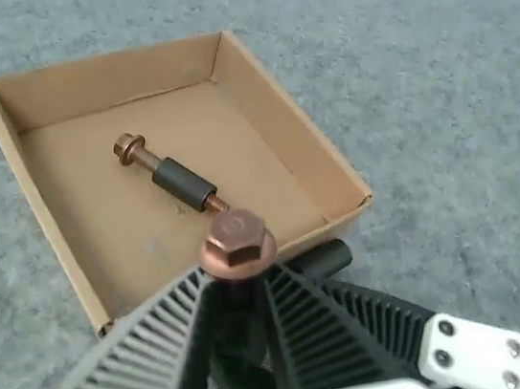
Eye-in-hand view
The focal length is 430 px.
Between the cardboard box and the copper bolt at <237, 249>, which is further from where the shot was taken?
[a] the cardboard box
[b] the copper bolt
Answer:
[a]
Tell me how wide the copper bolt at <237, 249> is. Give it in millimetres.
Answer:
20 mm
